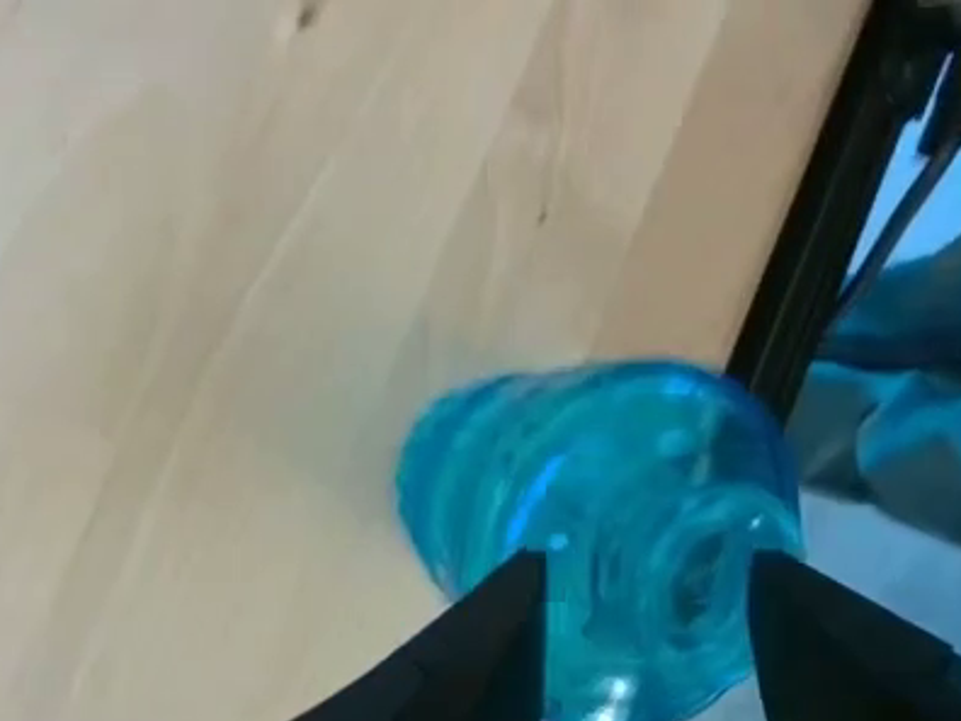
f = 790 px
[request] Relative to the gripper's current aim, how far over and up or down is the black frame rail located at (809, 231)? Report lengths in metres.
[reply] Right 0.062 m, up 0.035 m.
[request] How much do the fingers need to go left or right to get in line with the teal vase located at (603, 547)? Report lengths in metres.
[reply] Left 0.005 m.
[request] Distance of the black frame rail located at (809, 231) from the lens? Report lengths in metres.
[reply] 0.242 m.
